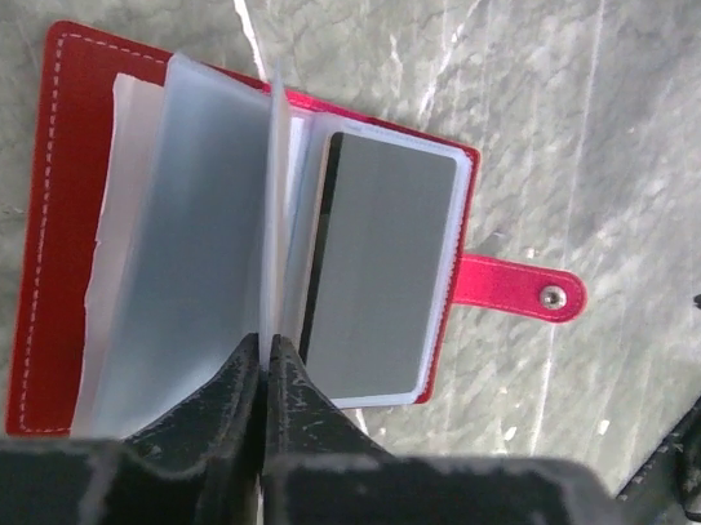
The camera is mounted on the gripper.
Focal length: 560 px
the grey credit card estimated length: 8.5 centimeters.
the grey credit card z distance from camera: 18.6 centimeters.
